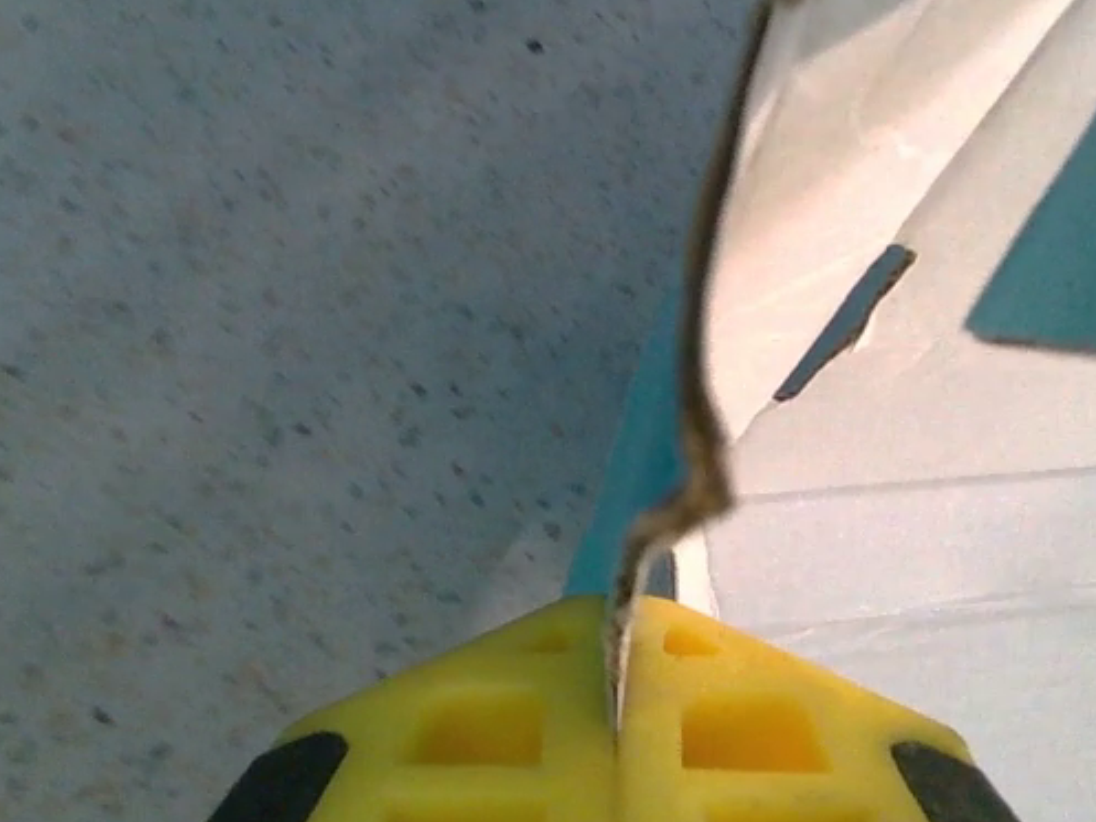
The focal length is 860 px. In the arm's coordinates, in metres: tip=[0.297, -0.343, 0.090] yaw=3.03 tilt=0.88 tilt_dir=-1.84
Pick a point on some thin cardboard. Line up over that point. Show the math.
Thin cardboard: at (958, 534)
Spot straight below the gripper: (545, 664)
Gap right in the image ≈ 0.083 m
Gap up in the image ≈ 0.025 m
Image right, in the arm's axes = (cos(yaw), sin(yaw)) = (cos(3.03), sin(3.03)) = (-0.994, 0.111)
Image up, in the arm's axes = (-sin(yaw), cos(yaw)) = (-0.111, -0.994)
Move = gap right × image right + gap up × image up = 0.083 × (-0.994, 0.111) + 0.025 × (-0.111, -0.994) = (-0.085, -0.016) m
Goal = tip + move = (0.297, -0.343) + (-0.085, -0.016) = (0.212, -0.359) m
Length of the move = √((-0.085)² + (-0.016)²) = 0.086 m
Already lined up (within 0.02 m)? 0.086 ≥ 0.02, so no
